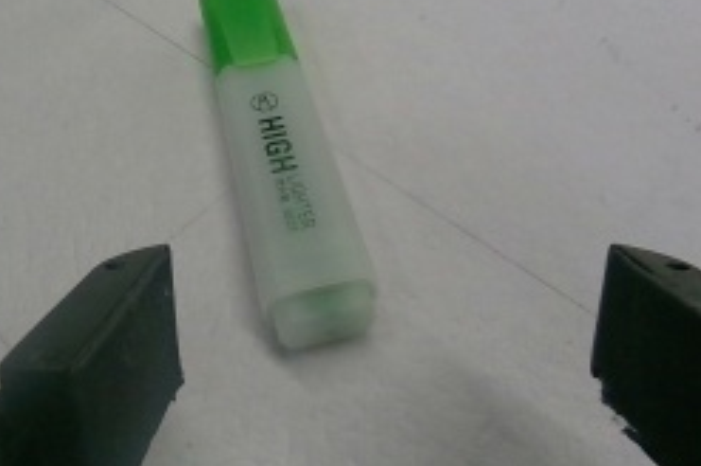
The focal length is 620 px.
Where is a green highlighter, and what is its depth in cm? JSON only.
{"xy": [290, 180], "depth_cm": 14.5}
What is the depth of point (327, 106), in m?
0.178
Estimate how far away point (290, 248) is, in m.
0.135
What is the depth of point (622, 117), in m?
0.173
